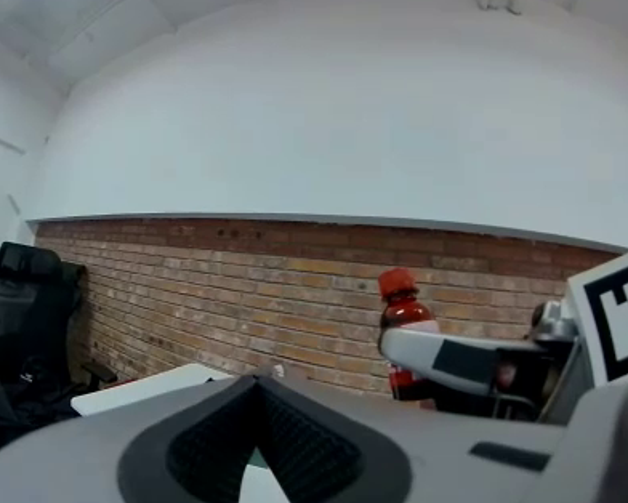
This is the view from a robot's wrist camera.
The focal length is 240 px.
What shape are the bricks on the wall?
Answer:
The bricks are long, thin rectangles.
Is the camera more than 50 cm away from the surface at (x=426, y=76)? Yes or no?
Answer:
Yes
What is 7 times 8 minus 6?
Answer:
It's 50
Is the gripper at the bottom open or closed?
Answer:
The gripper looks closed, with its two fingers meeting at the tips.
which is deeper the bottle seen at (x=401, y=313) or the surface at (x=269, y=132)
Answer:
Of the bottle seen at (x=401, y=313) and the surface at (x=269, y=132), the camera is farther from the surface at (x=269, y=132).
Camera distance of the surface at (x=109, y=319)?
Answer:
The surface at (x=109, y=319) appears at a camera distance of 108.6 cm.
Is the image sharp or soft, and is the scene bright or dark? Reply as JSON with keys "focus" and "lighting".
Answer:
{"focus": "soft", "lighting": "bright"}
How far is the surface at (x=218, y=255) from where the picture was taken?
Answer:
The surface at (x=218, y=255) appears at a camera distance of 105.3 cm.
